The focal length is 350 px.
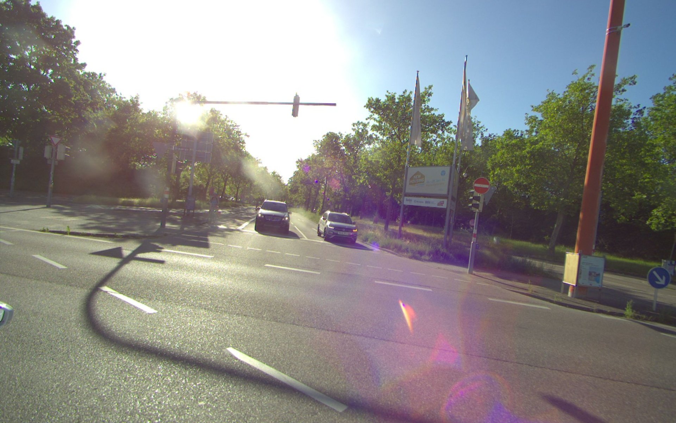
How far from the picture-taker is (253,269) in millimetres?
8311

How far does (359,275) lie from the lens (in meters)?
9.54

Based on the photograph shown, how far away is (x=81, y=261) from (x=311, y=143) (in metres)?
35.3

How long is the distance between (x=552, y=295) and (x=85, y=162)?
1582 inches

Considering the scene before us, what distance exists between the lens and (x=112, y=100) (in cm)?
5073

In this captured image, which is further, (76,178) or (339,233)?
(76,178)

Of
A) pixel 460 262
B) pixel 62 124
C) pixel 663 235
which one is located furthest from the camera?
pixel 663 235

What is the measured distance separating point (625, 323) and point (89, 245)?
12.7m

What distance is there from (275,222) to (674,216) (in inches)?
1485

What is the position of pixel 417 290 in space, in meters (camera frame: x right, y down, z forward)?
(1.88, 1.62, 8.44)

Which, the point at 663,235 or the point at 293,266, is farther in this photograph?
the point at 663,235

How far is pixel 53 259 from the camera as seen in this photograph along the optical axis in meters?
6.73

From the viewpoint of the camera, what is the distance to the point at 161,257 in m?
8.21

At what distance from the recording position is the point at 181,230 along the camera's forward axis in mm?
14870

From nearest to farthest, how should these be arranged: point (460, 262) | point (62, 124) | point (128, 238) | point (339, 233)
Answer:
point (128, 238) < point (460, 262) < point (339, 233) < point (62, 124)

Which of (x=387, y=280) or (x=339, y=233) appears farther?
(x=339, y=233)

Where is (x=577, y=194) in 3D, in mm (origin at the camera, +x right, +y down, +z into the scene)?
(19059, -2078, 27768)

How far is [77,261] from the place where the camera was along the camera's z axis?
6.80m

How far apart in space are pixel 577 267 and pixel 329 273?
24.6 feet

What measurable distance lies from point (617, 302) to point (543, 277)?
381 centimetres

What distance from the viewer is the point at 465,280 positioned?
36.4 feet

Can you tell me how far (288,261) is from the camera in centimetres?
1043

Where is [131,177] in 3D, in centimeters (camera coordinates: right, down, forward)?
(-2458, -488, 4098)
